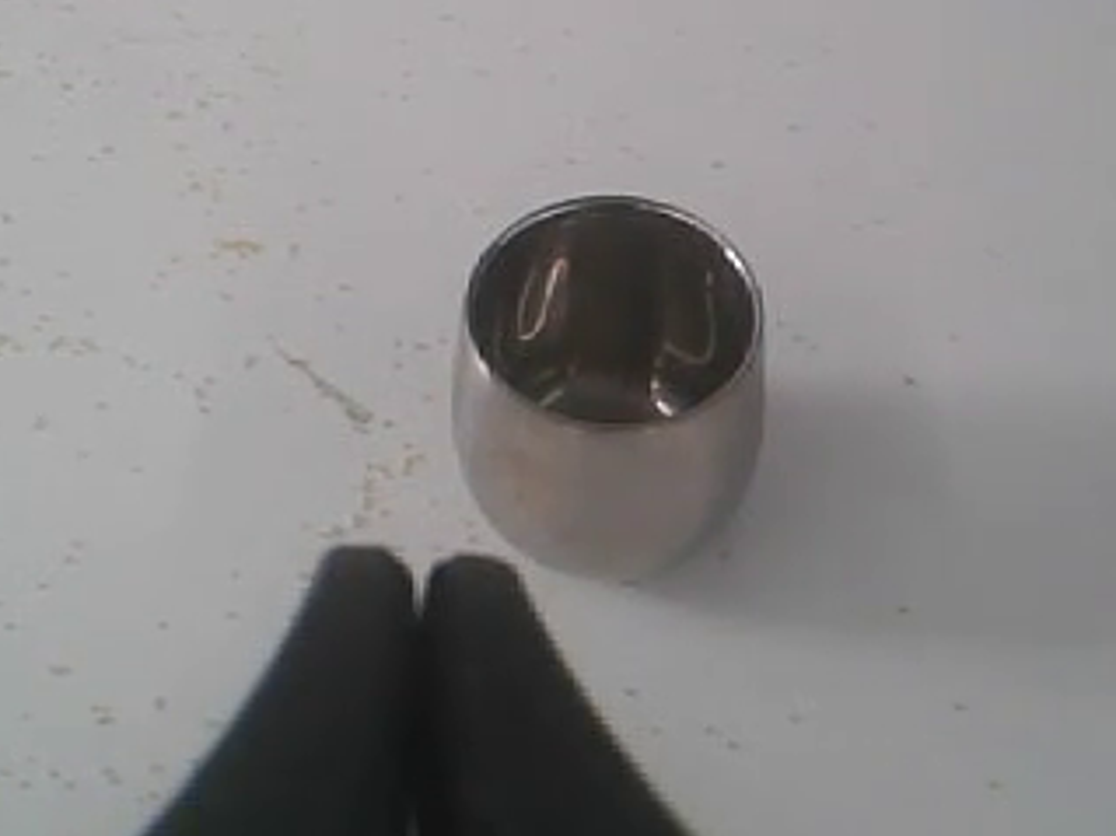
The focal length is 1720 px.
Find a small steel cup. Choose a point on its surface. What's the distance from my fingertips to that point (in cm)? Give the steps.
Where the fingertips would meet: at (411, 687), depth ≈ 12.0 cm
Small steel cup: at (613, 313), depth ≈ 44.0 cm
Forward = object depth - fingertip depth = 44.0 - 12.0 = 32.0 cm
Right of the fingertips ≈ 5.0 cm
Down from the fingertips ≈ -1.0 cm
Straight-line distance = √(forward² + right² + down²) = √(32.0² + 5.0² + (-1.0)²) = 32.4 cm
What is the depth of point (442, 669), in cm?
9.7
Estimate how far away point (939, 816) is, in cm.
38.9
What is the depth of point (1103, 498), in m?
0.441
